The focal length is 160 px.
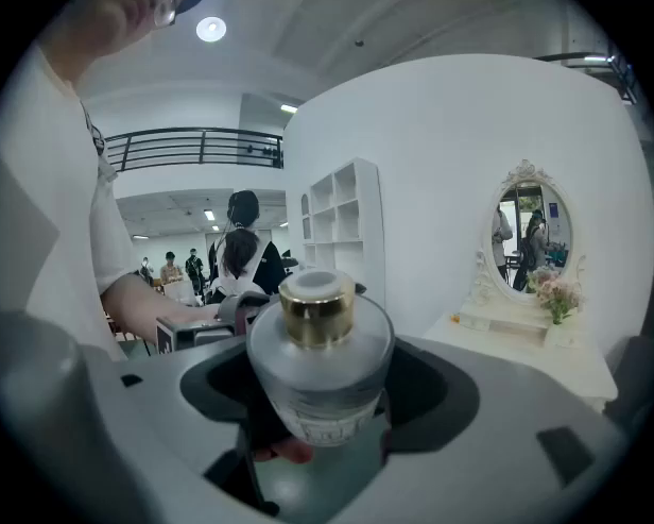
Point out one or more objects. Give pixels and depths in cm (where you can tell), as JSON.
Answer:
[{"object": "bench", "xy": [536, 355]}, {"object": "bottle", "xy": [319, 361], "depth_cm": 5.5}]

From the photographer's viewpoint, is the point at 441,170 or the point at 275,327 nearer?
the point at 275,327

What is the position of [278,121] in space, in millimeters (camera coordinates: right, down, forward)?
(-1036, -3035, 2712)

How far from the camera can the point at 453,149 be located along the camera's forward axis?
677 millimetres

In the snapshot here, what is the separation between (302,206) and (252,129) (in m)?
2.47

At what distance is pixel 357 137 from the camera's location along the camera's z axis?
1272 mm

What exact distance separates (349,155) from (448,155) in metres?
0.94

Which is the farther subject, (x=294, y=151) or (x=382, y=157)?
(x=294, y=151)

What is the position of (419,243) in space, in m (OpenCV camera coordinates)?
(0.642, -0.123, 1.016)

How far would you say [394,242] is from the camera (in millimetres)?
1186

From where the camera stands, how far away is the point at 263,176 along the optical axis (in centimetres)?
257.6

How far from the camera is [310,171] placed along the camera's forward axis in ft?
6.52

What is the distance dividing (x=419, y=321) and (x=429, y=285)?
30.0cm

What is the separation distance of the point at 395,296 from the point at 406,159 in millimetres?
1043

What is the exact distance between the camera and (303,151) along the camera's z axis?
2101 millimetres

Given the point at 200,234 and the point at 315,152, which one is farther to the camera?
the point at 200,234

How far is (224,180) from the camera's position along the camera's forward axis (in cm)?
223.4

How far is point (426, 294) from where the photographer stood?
101.8 centimetres
